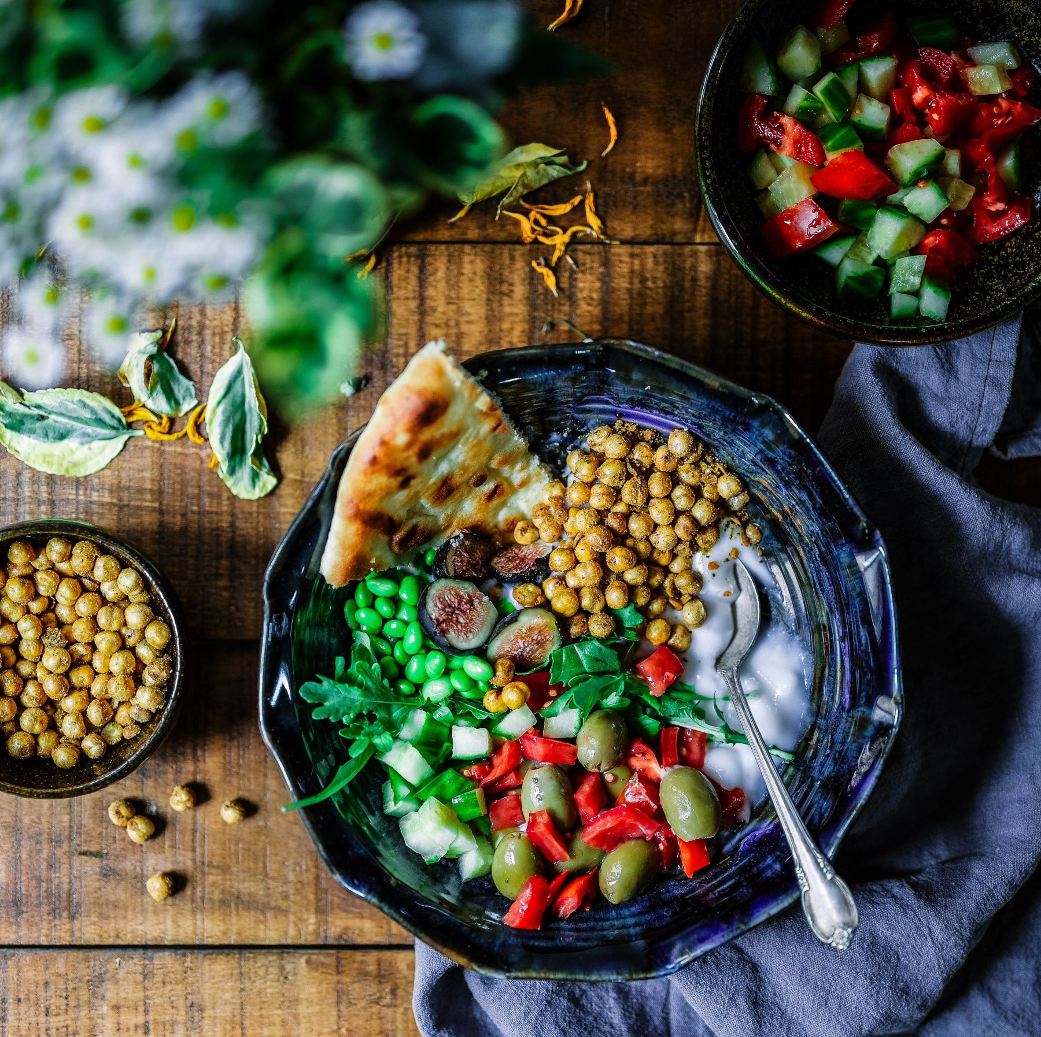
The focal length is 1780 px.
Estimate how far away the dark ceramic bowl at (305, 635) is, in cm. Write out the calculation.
Opposite edges: (259, 663), (897, 663)
Real size ≈ 23.6 cm
Apparent size = 897 − 259 = 638 px
Depth = focal length × real size / apparent size = 1780 × 23.6 / 638 = 65.8 cm
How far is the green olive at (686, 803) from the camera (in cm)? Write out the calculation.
Opposite edges: (688, 766), (688, 841)
Real size ≈ 2.8 cm
Apparent size = 841 − 766 = 75 px
Depth = focal length × real size / apparent size = 1780 × 2.8 / 75 = 66.5 cm
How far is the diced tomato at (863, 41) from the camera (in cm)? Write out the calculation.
Opposite edges: (833, 62), (896, 17)
Real size ≈ 2.8 cm
Apparent size = √((896 − 833)² + (62 − 17)²) = 77 px
Depth = focal length × real size / apparent size = 1780 × 2.8 / 77 = 64.7 cm
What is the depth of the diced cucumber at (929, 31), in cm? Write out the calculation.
Opposite edges: (909, 30), (959, 34)
Real size ≈ 1.9 cm
Apparent size = √((959 − 909)² + (34 − 30)²) = 50 px
Depth = focal length × real size / apparent size = 1780 × 1.9 / 50 = 67.6 cm
